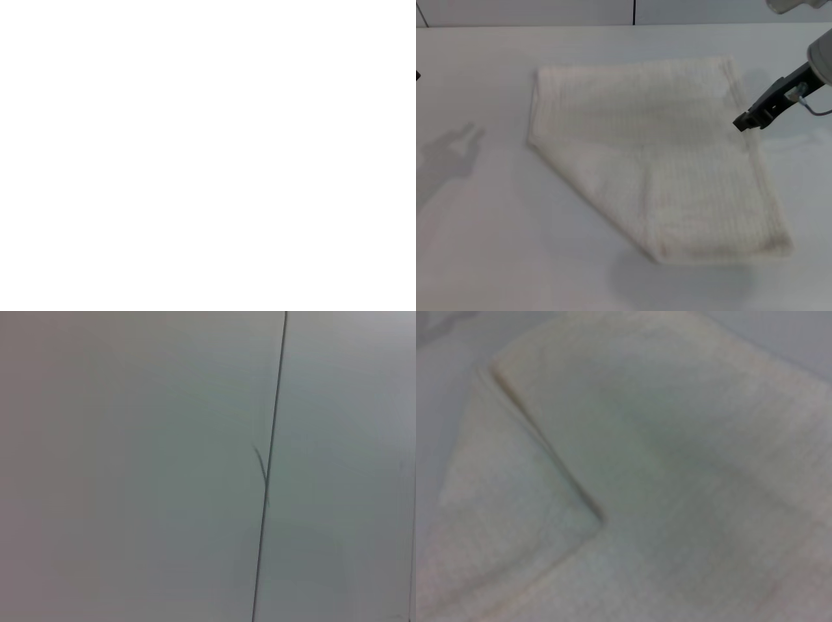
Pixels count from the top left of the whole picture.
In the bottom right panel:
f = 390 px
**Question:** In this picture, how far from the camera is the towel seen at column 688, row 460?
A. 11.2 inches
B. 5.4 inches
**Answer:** A.

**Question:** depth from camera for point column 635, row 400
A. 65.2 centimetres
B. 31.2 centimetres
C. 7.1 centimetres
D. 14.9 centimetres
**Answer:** B.

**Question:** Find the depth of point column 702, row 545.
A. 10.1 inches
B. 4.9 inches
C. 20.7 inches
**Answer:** A.

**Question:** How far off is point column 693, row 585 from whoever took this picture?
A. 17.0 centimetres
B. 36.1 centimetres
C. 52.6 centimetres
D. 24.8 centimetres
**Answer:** D.

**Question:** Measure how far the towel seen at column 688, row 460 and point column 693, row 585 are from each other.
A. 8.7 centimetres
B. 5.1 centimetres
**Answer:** A.

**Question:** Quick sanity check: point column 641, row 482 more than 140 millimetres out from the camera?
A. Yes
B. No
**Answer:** A.

